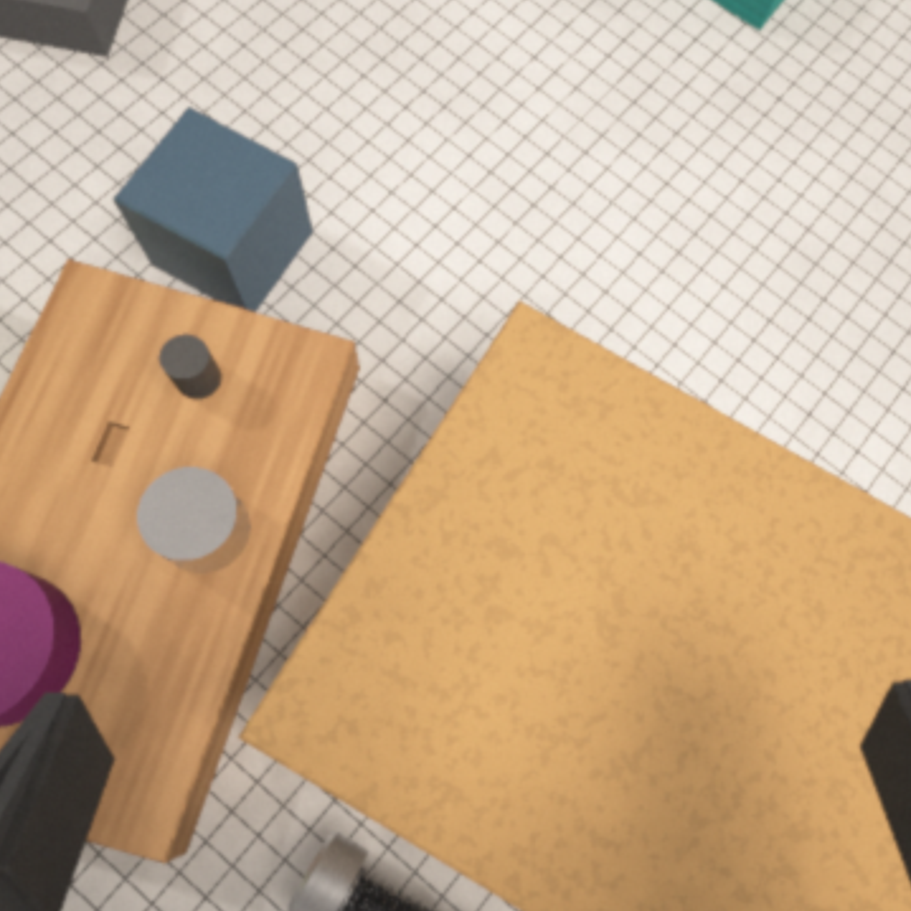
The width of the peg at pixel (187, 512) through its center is 0.020 m.
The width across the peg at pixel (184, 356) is 0.011 m.
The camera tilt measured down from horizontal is 72°.
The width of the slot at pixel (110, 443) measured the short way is 0.005 m.
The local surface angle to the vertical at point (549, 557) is 90°.
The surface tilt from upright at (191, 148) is 90°.
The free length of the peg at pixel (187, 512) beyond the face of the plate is 0.015 m.
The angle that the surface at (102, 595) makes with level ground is 0°.
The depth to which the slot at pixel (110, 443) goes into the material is 0.003 m.
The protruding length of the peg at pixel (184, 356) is 0.012 m.
